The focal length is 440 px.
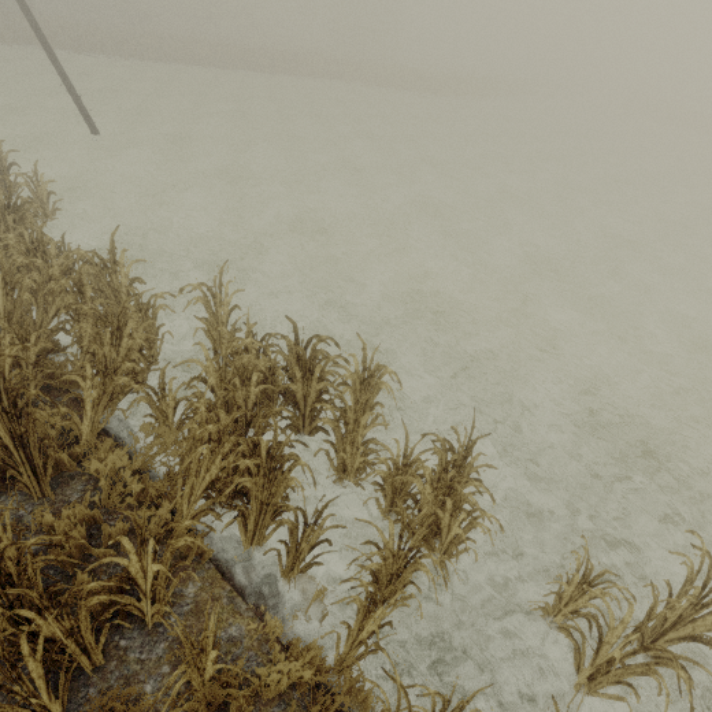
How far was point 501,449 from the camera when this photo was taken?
282 inches

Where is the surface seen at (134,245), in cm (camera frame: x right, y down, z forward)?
(-560, -278, 1179)

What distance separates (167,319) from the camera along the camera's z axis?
30.3ft

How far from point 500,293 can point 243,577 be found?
9.89 meters

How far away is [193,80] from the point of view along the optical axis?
3484 cm

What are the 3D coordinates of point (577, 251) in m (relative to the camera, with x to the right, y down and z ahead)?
(8.10, -3.79, 15.64)

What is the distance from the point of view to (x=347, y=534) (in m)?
5.65

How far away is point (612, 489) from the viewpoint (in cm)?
669

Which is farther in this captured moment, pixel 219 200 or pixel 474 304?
pixel 219 200

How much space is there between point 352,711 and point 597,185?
2761 centimetres

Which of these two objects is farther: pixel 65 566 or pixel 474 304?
pixel 474 304

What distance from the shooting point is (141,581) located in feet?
12.7

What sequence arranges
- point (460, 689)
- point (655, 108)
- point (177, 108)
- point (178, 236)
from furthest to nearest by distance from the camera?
point (655, 108)
point (177, 108)
point (178, 236)
point (460, 689)

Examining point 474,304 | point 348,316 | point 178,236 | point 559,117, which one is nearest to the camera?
point 348,316

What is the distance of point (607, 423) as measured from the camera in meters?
8.00

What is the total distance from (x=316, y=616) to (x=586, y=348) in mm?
8681

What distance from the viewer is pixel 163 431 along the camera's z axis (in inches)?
236

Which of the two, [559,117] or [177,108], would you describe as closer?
[177,108]
